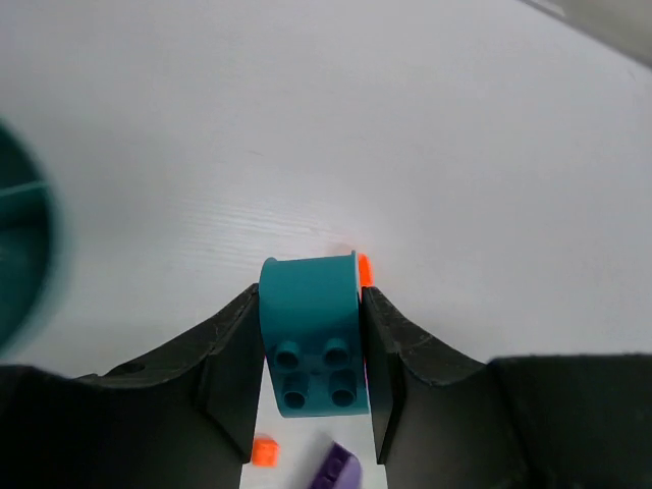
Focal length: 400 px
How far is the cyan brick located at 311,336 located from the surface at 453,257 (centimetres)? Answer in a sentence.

The real-world distance between the cyan brick located at 311,336 and the surface at 453,257 is approximately 31.3 centimetres.

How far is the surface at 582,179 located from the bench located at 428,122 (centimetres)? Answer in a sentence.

The real-world distance between the surface at 582,179 and the bench located at 428,122 is approximately 26.1 centimetres.

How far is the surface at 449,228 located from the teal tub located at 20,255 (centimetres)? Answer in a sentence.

The real-world distance between the surface at 449,228 and the teal tub located at 20,255 is approximately 35.6 centimetres.

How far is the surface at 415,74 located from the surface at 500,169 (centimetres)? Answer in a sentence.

The real-world distance between the surface at 415,74 and the surface at 500,169 is approximately 14.7 centimetres.

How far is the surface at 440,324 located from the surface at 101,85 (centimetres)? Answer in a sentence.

The real-world distance between the surface at 440,324 and the surface at 101,85 is approximately 35.1 centimetres.

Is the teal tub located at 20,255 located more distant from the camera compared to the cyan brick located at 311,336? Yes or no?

Yes

